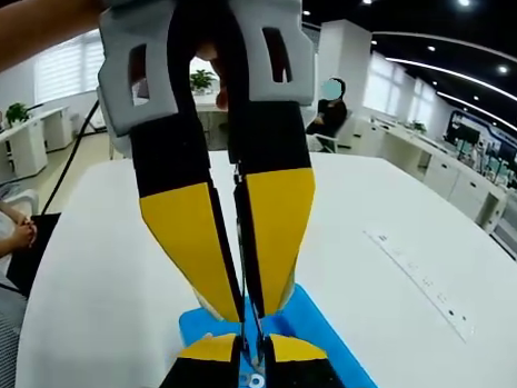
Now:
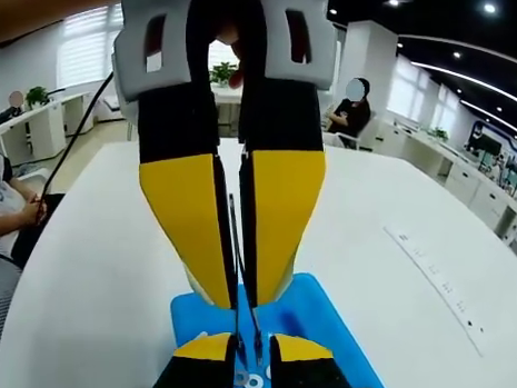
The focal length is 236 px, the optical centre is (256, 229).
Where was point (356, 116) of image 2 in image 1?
[332, 115]
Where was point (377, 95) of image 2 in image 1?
[353, 92]
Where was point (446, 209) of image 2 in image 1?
[425, 205]
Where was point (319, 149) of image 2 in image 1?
moved
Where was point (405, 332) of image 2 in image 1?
[388, 326]
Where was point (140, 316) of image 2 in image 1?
[147, 331]
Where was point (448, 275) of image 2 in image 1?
[428, 269]
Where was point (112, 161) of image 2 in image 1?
[100, 181]
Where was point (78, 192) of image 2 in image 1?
[71, 215]
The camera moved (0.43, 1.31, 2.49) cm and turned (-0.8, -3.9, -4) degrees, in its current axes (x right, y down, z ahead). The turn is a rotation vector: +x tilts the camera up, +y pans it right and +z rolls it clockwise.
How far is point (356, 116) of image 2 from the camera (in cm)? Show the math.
Same point in image 1: (332, 115)
Lens distortion: too large to triangulate
Depth by eye ≈ 193.1 cm
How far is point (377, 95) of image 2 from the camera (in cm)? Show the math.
Same point in image 1: (353, 92)
Lens distortion: too large to triangulate
Depth by eye ≈ 338.9 cm
